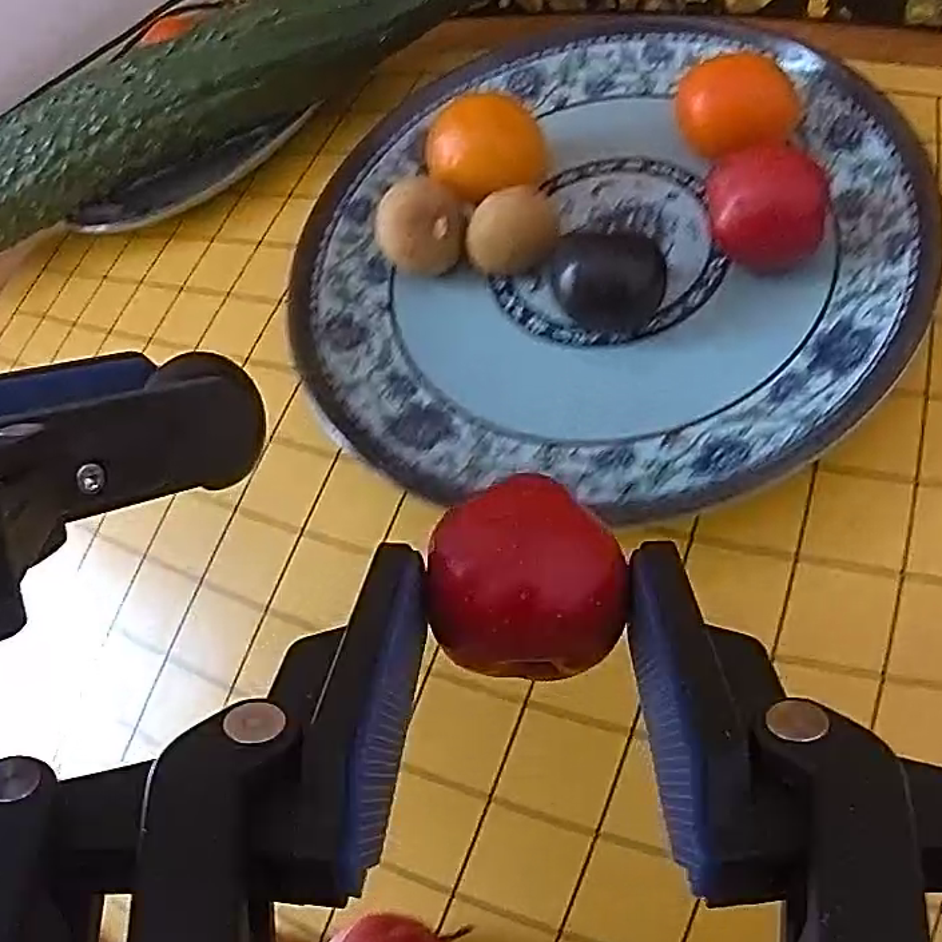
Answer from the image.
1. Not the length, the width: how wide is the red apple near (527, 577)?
around 2.8 centimetres
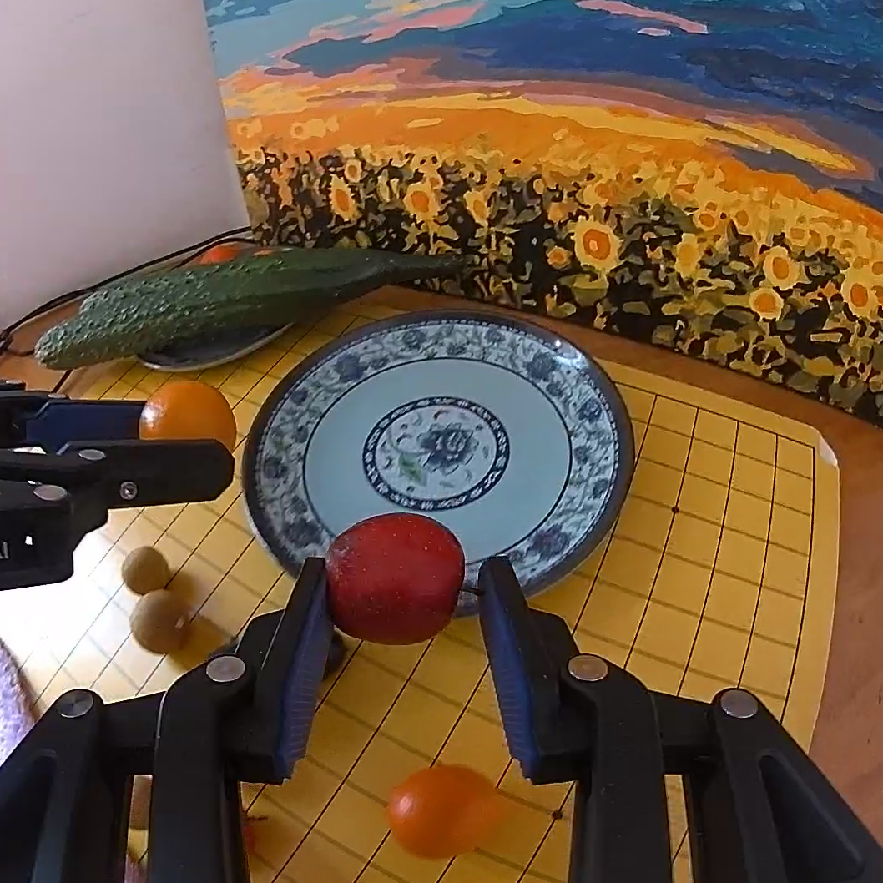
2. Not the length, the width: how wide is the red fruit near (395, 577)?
around 2.9 centimetres
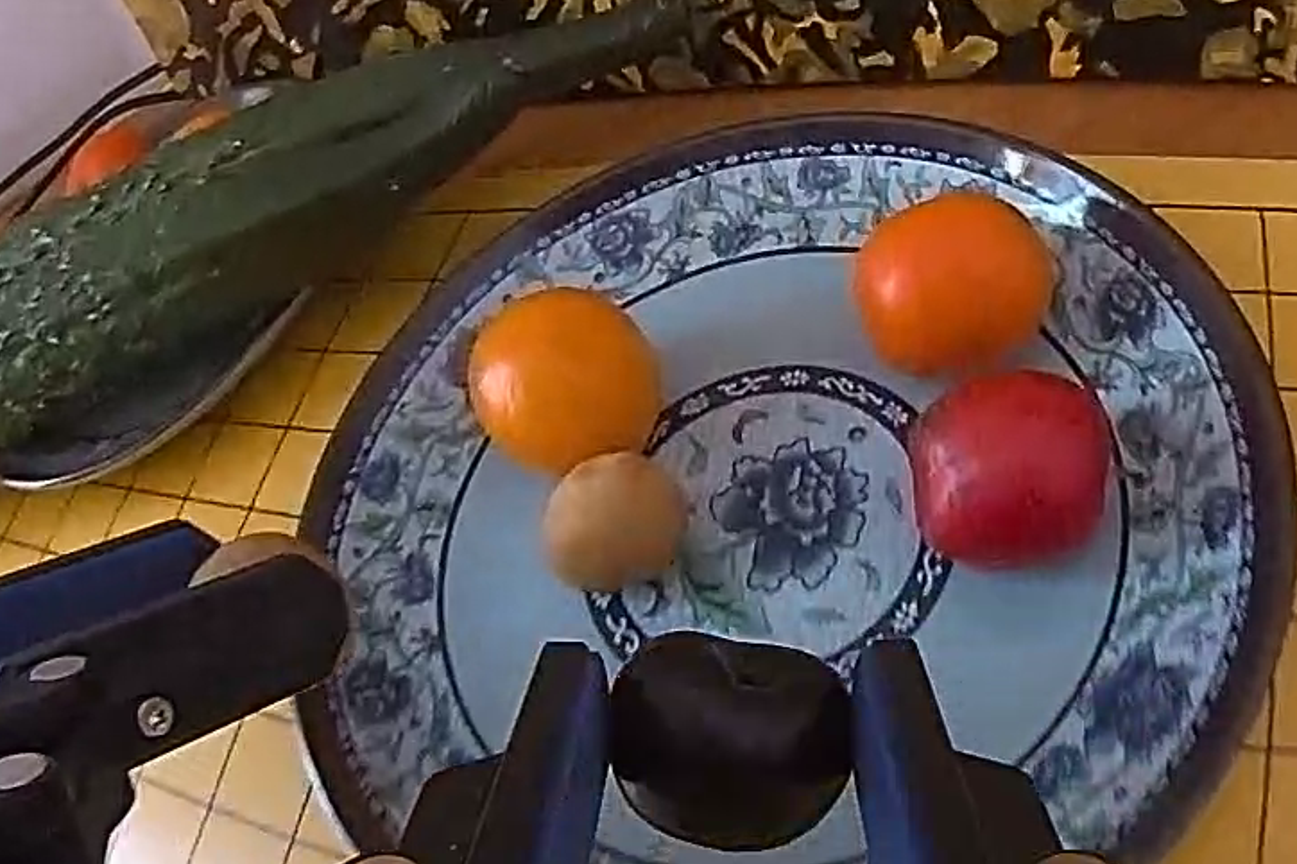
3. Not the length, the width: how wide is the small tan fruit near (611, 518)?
around 2.5 centimetres
